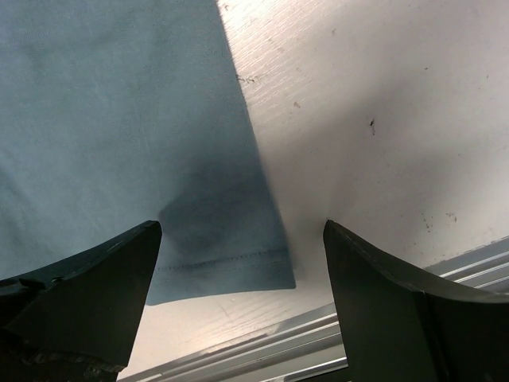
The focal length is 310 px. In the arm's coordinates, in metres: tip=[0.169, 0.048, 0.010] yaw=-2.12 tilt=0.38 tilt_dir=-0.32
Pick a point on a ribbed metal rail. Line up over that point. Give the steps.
Ribbed metal rail: pixel (316, 337)
Going straight down, the gripper lands at: (242, 225)
Offset right in the image: about 0.046 m
Offset up in the image: about -0.084 m
Image right, in the arm's axes = (cos(yaw), sin(yaw)) = (cos(-2.12), sin(-2.12)) = (-0.522, -0.853)
Image up, in the arm's axes = (-sin(yaw), cos(yaw)) = (0.853, -0.522)
Move = offset right * image right + offset up * image up = 0.046 * (-0.522, -0.853) + (-0.084) * (0.853, -0.522) = (-0.096, 0.005) m
New position = tip + move = (0.169, 0.048) + (-0.096, 0.005) = (0.073, 0.053) m
Distance to move = sqrt((-0.096)^2 + 0.005^2) = 0.096 m
Lined up before the move (within 0.02 m)? 0.096 >= 0.02, so no
